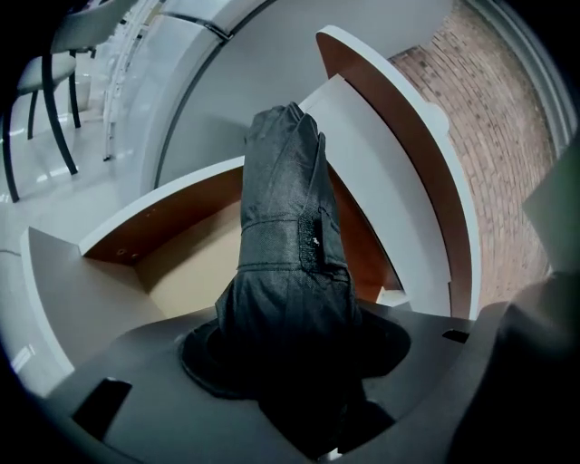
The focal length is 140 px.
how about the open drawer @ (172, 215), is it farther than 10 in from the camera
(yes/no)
No
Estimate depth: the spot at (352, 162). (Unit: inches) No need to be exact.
Looks like 5 in.
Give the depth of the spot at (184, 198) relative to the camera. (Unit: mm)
Roughly 113 mm from the viewpoint.
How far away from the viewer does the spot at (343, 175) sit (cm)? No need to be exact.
About 15 cm from the camera.
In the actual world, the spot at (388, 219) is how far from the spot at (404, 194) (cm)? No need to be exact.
approx 4 cm
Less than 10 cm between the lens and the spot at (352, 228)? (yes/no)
No
